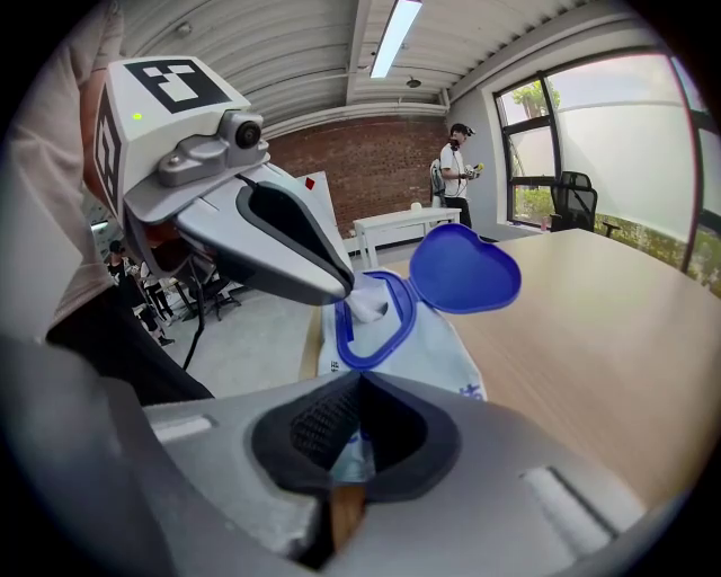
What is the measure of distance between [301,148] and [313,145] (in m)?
0.24

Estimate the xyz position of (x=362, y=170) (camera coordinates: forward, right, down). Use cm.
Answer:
(293.6, 1.3, -226.1)

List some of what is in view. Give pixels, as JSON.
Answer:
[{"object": "white wipe", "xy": [367, 304]}, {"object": "pack", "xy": [434, 349]}]

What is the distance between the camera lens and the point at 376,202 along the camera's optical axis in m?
3.24

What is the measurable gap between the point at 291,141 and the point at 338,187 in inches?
52.24

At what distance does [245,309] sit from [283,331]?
1.15 meters

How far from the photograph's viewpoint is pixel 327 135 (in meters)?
2.55

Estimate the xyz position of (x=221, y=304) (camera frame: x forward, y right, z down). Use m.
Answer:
(2.350, -2.350, 0.315)

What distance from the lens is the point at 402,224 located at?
1.26 m

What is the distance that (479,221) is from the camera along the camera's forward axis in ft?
9.51

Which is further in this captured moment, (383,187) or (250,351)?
(383,187)

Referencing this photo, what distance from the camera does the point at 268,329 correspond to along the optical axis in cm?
171.3

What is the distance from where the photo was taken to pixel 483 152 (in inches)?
84.34

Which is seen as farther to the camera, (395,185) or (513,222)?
(395,185)

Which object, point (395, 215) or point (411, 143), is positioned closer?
point (395, 215)

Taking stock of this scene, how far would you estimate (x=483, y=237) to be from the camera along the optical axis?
2906mm

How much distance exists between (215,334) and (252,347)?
0.89 metres

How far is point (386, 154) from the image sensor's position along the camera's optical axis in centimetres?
284.2
